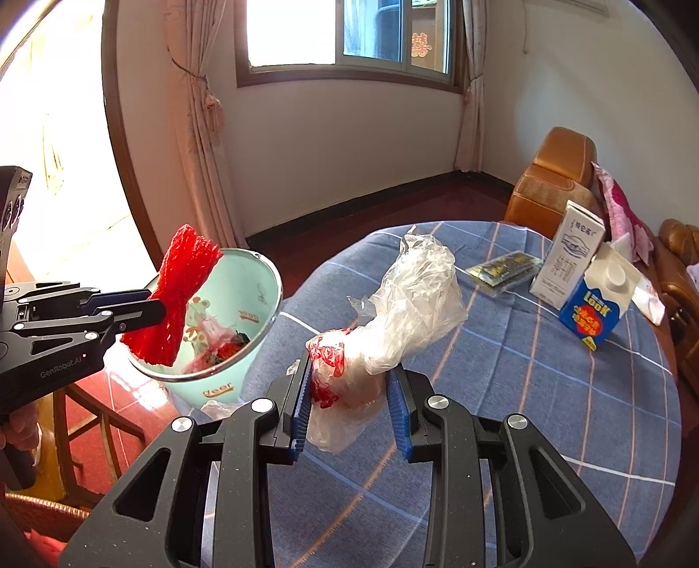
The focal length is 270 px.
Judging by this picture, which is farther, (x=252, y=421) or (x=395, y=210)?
(x=395, y=210)

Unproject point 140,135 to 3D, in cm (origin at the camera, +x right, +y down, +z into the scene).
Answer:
(-77.9, -57.4, 67.6)

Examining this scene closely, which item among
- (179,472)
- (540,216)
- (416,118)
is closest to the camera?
(179,472)

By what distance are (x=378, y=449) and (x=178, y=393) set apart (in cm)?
21.9

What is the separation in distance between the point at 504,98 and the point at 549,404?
2.567m

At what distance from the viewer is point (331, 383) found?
104mm

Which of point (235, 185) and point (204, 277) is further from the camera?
point (235, 185)

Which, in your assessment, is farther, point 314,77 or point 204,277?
point 314,77

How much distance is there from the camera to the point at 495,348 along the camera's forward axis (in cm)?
23.8

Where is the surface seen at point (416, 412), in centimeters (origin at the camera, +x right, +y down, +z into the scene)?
(2.2, 3.9, 7.5)

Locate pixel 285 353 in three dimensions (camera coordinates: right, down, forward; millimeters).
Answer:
(-52, 58, 227)

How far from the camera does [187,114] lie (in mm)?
690

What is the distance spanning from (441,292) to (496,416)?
0.543ft

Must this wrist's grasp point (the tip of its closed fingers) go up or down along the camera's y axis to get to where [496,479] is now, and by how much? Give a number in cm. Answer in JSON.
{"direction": "down", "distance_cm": 1.9}

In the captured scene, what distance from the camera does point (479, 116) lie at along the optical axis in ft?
5.839

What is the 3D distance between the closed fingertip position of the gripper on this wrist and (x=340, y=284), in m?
0.169

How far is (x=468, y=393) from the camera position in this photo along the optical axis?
0.205 m

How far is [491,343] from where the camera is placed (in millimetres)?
242

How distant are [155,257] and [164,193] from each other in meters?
0.305

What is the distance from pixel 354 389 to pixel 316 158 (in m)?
1.408

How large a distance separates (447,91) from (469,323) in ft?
7.039

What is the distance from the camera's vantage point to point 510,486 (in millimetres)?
45

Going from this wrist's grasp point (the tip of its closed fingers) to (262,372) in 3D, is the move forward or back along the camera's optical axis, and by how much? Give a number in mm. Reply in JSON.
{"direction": "forward", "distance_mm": 82}

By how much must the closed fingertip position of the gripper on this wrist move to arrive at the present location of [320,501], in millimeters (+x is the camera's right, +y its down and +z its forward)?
(-18, 106, 7)

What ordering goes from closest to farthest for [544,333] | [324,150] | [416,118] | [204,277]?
[204,277] → [544,333] → [324,150] → [416,118]

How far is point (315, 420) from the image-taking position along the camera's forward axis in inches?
4.49

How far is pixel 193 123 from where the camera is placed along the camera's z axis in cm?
72.5
